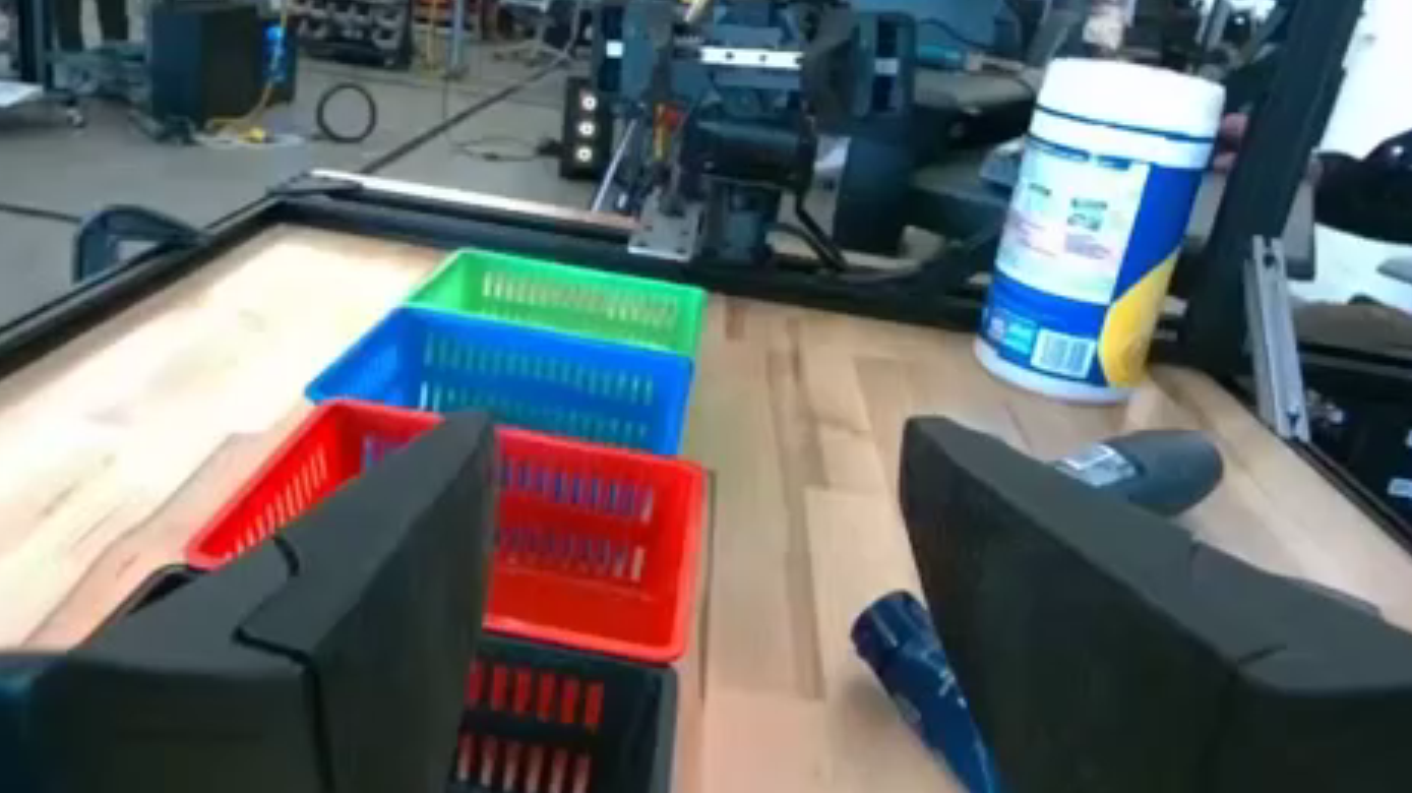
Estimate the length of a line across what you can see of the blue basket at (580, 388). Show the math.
Real size ≈ 14.0 cm
Edge pixels: (345, 351), (683, 402)
Size in pixels = √((683 − 345)² + (402 − 351)²) = 342 px
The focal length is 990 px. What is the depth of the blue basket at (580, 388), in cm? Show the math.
Distance = focal length × real size ÷ size in pixels = 990 × 14.0 ÷ 342 = 40.5 cm
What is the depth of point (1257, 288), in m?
0.609
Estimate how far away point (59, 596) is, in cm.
32.3
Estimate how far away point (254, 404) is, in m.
0.456
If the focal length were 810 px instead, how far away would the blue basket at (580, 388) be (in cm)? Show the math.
Distance = focal length × real size ÷ size in pixels = 810 × 14.0 ÷ 342 = 33.2 cm
